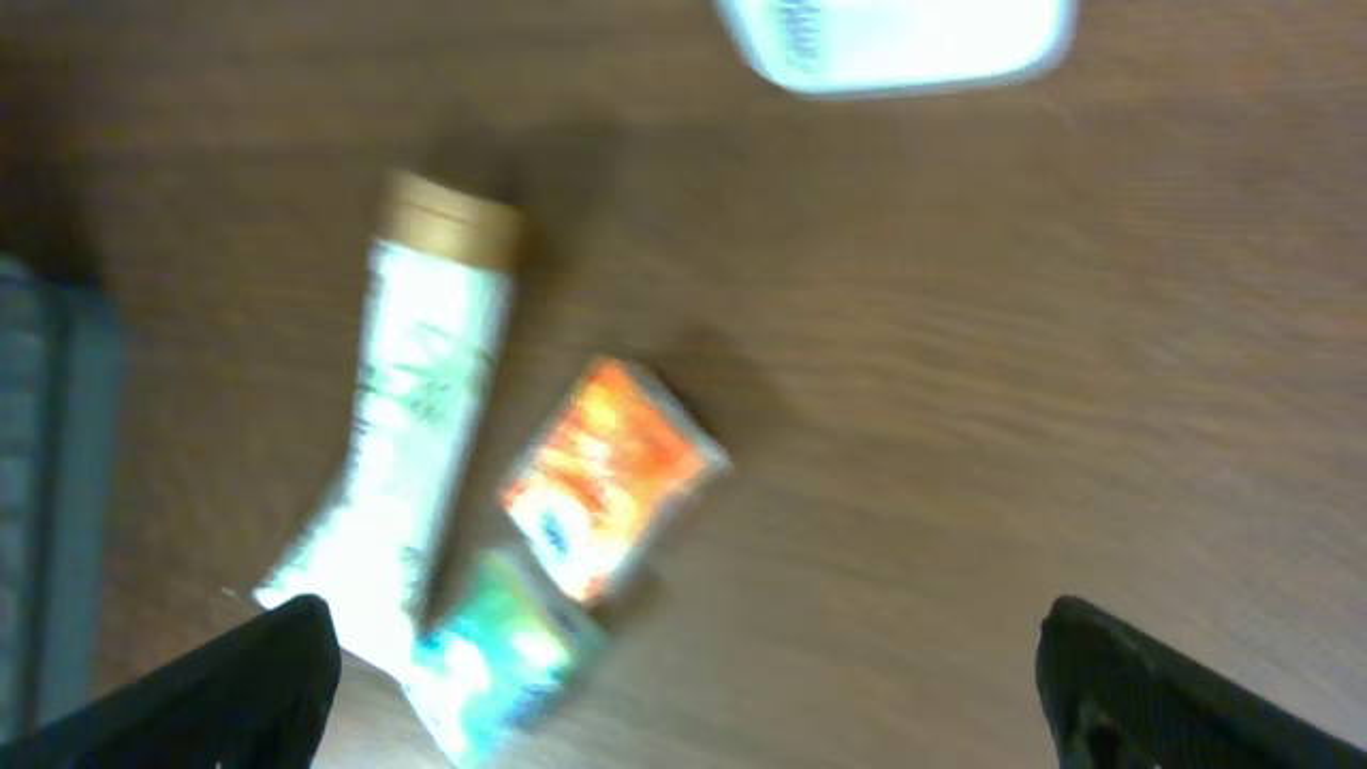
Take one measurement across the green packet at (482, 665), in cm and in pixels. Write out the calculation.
Physical size ≈ 6.9 cm
Endpoints: (428, 725), (553, 590)
Apparent size = √((553 - 428)² + (725 - 590)²) = 184 px
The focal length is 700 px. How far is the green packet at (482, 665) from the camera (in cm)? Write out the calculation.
Depth = focal length × physical size / apparent size = 700 × 6.9 / 184 = 26.2 cm
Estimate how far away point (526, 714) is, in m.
0.268
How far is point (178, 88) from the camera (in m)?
0.409
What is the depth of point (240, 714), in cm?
7.6
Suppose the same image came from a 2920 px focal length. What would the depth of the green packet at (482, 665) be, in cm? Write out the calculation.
Depth = focal length × physical size / apparent size = 2920 × 6.9 / 184 = 109.5 cm
